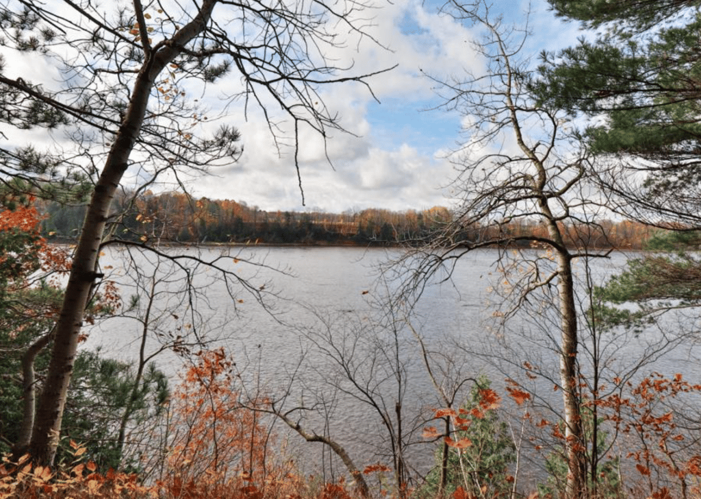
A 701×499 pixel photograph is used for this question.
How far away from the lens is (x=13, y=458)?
2875 mm

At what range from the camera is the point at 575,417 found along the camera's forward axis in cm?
532

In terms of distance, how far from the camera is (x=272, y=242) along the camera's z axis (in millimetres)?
51344

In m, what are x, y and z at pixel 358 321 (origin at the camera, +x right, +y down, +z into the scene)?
(0.34, 3.05, 17.30)

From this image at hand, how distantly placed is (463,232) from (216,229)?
50.1 feet

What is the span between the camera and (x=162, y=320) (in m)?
14.1

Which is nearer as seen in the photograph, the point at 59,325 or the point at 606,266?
the point at 59,325

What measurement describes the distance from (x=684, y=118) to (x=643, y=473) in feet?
19.5

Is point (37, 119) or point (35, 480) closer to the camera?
point (35, 480)

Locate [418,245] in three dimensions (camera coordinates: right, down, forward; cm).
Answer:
(89, -5, 532)

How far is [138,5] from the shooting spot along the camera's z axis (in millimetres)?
1896

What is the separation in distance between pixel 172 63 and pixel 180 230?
3671 millimetres

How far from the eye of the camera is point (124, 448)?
8.61 m

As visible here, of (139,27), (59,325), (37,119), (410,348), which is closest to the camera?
(139,27)

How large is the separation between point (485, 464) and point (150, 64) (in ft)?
26.5

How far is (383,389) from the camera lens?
506 inches

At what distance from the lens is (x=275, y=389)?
12523mm

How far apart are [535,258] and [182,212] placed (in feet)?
19.7

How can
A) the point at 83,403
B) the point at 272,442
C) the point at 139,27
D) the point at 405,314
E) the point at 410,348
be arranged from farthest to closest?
1. the point at 410,348
2. the point at 272,442
3. the point at 83,403
4. the point at 405,314
5. the point at 139,27

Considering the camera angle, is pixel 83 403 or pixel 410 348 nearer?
pixel 83 403

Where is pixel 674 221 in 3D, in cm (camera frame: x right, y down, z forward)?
(478, -42, 598)

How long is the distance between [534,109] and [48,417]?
23.1 feet

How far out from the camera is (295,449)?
11.1 metres
